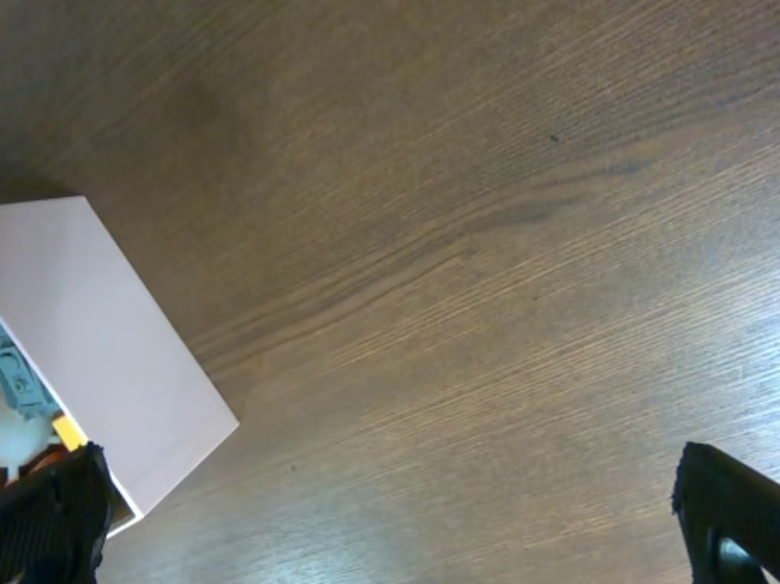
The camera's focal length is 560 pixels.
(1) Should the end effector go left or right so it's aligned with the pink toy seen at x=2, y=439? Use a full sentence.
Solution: To grasp the pink toy seen at x=2, y=439, the jaws have to slide left.
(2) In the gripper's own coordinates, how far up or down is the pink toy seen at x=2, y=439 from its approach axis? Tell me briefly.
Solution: Shift 190 mm down.
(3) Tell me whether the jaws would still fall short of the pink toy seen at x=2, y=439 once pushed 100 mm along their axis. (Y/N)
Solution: Y
